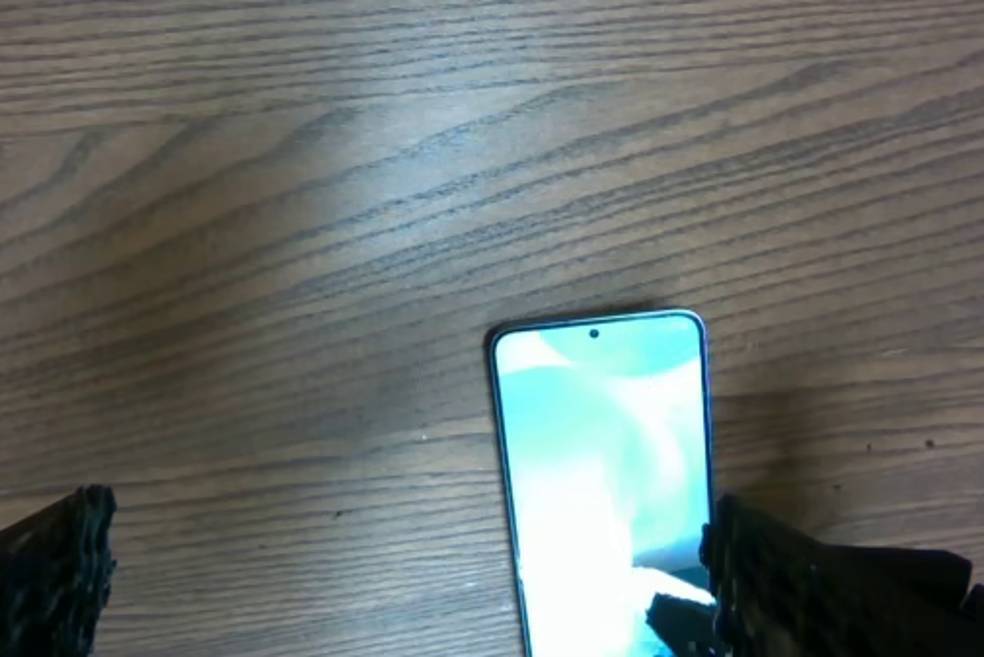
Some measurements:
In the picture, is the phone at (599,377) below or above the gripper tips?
above
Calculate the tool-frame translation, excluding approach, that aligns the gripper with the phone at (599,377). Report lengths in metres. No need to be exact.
0.07 right / 0.06 down
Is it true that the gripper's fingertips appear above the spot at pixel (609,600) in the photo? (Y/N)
Y
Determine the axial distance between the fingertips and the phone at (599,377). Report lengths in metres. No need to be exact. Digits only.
0.13
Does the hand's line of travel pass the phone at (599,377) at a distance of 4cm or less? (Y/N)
N
